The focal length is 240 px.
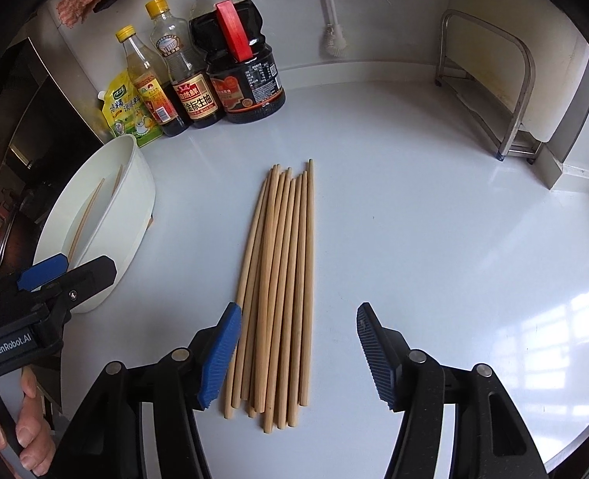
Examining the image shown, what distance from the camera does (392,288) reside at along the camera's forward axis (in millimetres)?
178

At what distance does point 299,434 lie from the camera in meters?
0.135

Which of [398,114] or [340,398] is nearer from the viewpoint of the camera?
[340,398]

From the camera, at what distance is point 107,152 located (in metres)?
0.309

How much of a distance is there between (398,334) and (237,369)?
135mm

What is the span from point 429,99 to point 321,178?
261 mm

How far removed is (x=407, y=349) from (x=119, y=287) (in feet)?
1.019

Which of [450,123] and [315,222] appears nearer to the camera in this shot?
[315,222]

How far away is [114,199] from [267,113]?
0.246 m

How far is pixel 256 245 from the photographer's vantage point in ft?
0.715

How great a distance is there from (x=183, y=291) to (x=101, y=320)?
0.486ft

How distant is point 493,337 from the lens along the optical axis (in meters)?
0.135

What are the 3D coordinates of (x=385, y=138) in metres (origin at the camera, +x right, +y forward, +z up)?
(0.112, 0.265, 0.128)

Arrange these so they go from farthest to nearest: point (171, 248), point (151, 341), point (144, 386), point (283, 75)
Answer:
point (283, 75)
point (171, 248)
point (151, 341)
point (144, 386)

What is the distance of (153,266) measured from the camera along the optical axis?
241 millimetres

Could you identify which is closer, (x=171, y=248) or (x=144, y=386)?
(x=144, y=386)

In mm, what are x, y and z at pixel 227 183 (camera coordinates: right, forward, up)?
(-80, 277, 68)

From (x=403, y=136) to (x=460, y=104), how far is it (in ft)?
0.578

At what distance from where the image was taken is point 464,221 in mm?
191

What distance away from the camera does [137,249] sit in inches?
9.78

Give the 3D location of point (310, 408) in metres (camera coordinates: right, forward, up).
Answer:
(0.011, 0.145, -0.125)

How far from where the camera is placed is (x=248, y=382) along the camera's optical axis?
0.526ft

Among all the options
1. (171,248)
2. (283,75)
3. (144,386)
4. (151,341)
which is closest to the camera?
(144,386)
